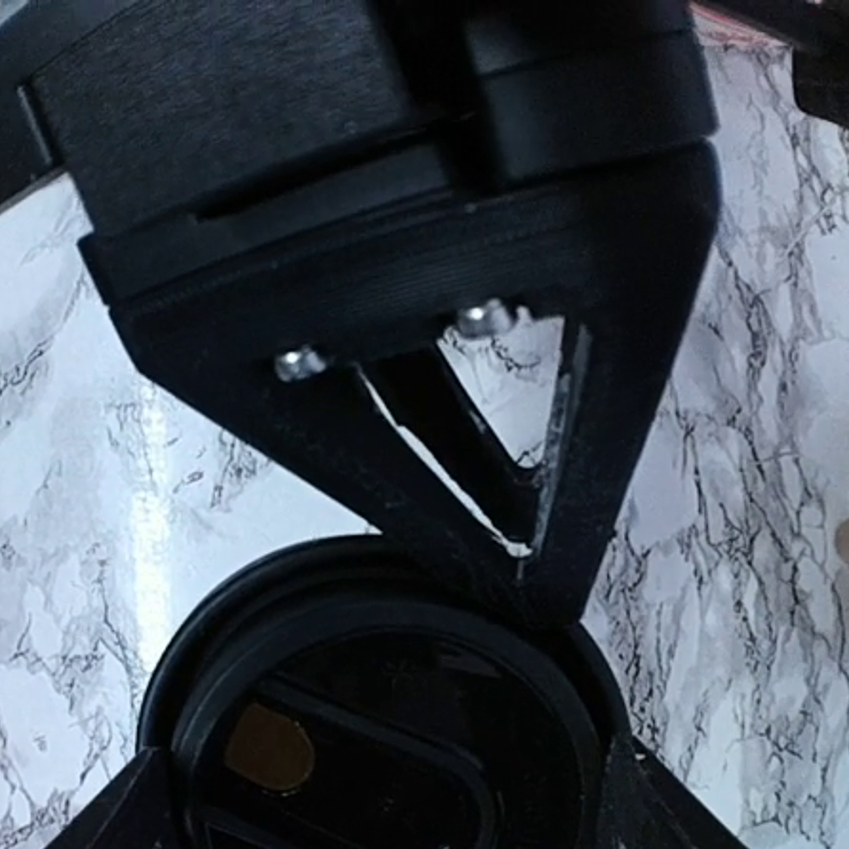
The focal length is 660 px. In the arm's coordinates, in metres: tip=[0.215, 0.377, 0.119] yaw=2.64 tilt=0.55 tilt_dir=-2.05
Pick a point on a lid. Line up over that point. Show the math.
Lid: pixel (379, 760)
Where the gripper would land: (387, 769)
Gap right in the image ≈ -0.001 m
Gap up in the image ≈ 0.002 m
Image right, in the arm's axes = (cos(yaw), sin(yaw)) = (cos(2.64), sin(2.64)) = (-0.877, 0.481)
Image up, in the arm's axes = (-sin(yaw), cos(yaw)) = (-0.481, -0.877)
Move = gap right · image right + gap up · image up = -0.001 · (-0.877, 0.481) + 0.002 · (-0.481, -0.877) = (0.000, -0.002) m
Goal = tip + move = (0.215, 0.377) + (0.000, -0.002) = (0.215, 0.375) m
Length of the move = √(0.000² + (-0.002)²) = 0.002 m
Lined up before the move (within 0.02 m)? 0.002 < 0.02, so yes
